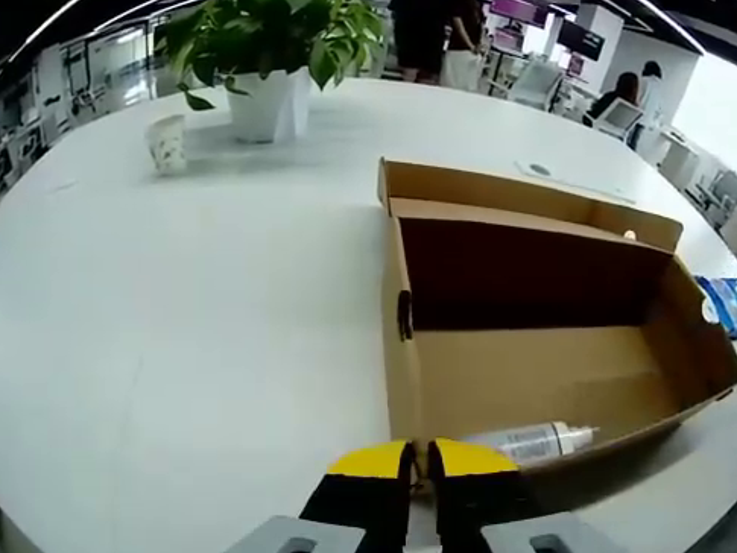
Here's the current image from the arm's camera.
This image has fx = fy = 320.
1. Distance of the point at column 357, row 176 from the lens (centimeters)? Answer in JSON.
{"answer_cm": 41.7}
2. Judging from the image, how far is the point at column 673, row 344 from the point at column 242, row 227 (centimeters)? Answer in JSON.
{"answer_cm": 47.3}
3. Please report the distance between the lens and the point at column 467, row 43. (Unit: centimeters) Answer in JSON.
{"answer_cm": 205.9}
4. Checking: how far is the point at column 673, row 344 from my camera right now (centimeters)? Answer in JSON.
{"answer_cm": 20.5}
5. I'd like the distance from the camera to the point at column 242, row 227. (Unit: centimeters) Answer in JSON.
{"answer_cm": 33.4}
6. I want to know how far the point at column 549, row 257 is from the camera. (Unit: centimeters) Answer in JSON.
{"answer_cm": 22.1}
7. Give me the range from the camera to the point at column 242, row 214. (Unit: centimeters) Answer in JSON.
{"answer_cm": 35.0}
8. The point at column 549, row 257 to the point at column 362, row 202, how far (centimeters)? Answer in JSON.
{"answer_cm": 22.3}
